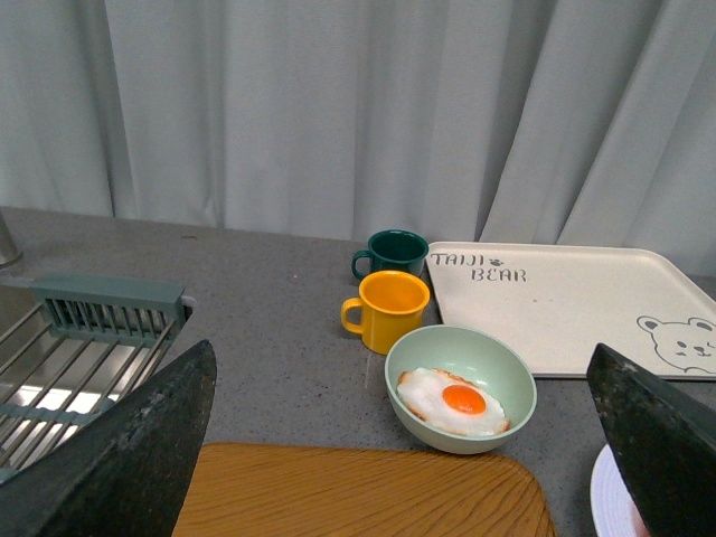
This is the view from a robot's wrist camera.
The camera is separated from the plate at (615, 514) by 0.326 m.
Getting the TCP in line with the plate at (615, 514) takes 0.180 m to the right and 0.249 m down.
